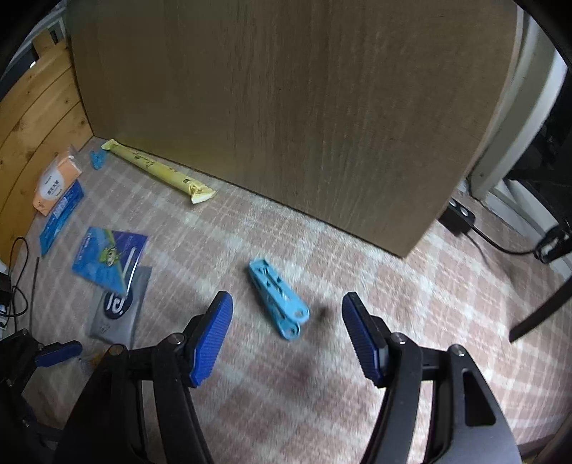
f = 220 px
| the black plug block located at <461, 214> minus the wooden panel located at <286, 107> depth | 35 millimetres. |
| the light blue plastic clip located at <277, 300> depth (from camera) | 118 millimetres. |
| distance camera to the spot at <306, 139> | 118 millimetres. |
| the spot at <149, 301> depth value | 143 millimetres. |
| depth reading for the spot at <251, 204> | 174 millimetres. |
